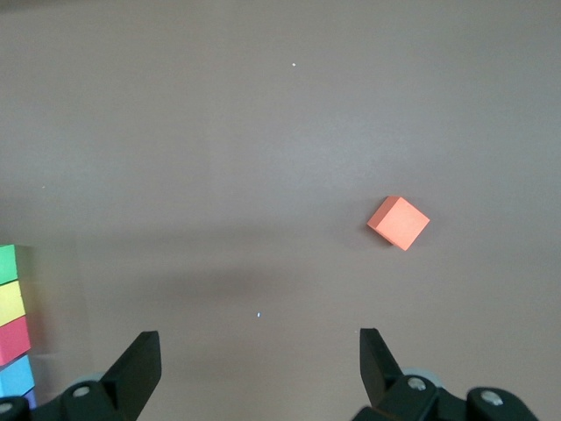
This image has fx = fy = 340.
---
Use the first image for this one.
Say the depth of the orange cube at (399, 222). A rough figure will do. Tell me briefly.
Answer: About 52 centimeters.
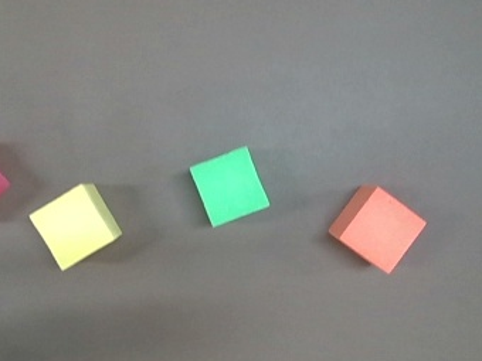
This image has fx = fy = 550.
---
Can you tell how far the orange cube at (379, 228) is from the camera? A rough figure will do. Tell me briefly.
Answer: That's 52 centimeters.
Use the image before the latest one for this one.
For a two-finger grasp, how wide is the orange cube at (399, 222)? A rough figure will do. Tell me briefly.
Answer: Just about 8 centimeters.
